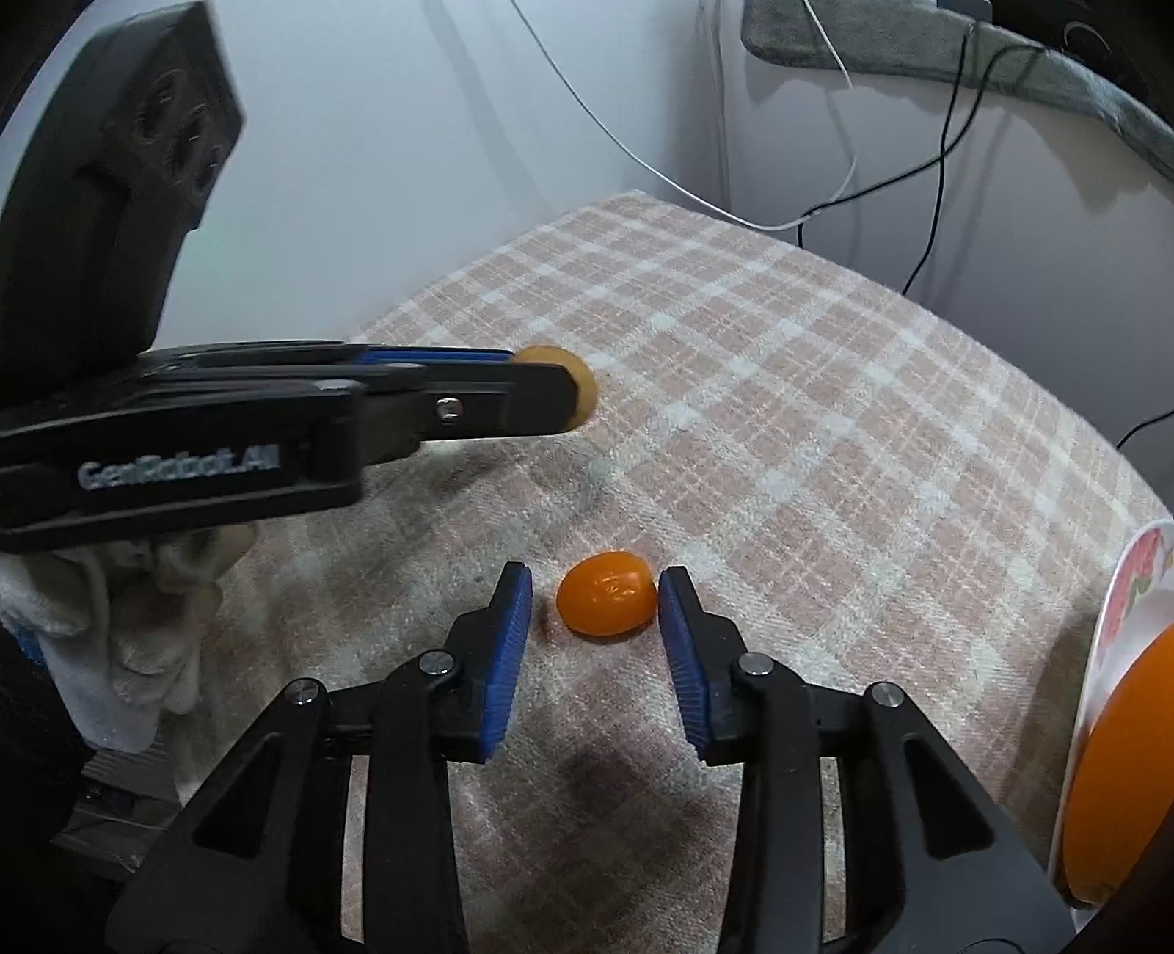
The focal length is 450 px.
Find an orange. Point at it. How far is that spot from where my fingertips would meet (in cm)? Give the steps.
Where the fingertips would meet: at (594, 588), depth ≈ 12.9 cm
Orange: at (609, 591), depth ≈ 12.1 cm
Forward = object depth − fingertip depth = 12.1 − 12.9 = -0.8 cm
Right of the fingertips ≈ 0.4 cm
Down from the fingertips ≈ -0.2 cm
Total distance = √(forward² + right² + down²) = √((-0.8)² + 0.4² + (-0.2)²) = 0.9 cm
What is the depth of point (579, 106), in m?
0.271
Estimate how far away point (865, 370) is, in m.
0.167
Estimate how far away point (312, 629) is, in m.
0.138
